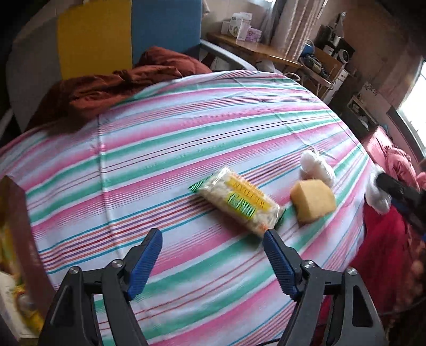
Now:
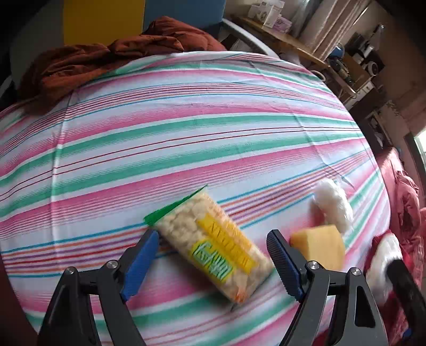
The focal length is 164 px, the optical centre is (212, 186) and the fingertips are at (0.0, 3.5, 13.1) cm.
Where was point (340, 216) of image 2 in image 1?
[323, 173]
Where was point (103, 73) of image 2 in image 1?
[125, 98]
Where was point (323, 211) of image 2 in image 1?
[310, 175]
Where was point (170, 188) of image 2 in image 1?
[200, 170]
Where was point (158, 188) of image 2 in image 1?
[192, 171]
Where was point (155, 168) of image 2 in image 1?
[186, 159]
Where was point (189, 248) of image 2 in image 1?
[224, 199]
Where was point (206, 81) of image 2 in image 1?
[205, 99]
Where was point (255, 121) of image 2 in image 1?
[247, 122]
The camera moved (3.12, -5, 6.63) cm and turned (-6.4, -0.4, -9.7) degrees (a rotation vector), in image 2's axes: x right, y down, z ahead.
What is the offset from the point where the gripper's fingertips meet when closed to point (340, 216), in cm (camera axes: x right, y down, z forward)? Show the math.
Same point in image 1: (323, 173)
Lens distortion: too large to triangulate
Depth ≈ 15.5 cm
Right of the camera ≈ 15.9 cm
Down from the camera ≈ 3.7 cm
Offset = (right, down, depth) − fingertips = (15.9, 3.7, 15.5) − (0.0, 3.5, 13.1) = (15.9, 0.2, 2.4) cm
Is that point where the fingertips would close? no
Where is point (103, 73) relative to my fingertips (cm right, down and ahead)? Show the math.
Same point in image 1: (125, 98)
Lens distortion: too large to triangulate
Depth ≈ 16.2 cm
Right of the camera ≈ -16.4 cm
Down from the camera ≈ -17.1 cm
Offset = (right, down, depth) − fingertips = (-16.4, -17.1, 16.2) − (0.0, 3.5, 13.1) = (-16.4, -20.6, 3.1) cm
Is that point where the fingertips would close? no
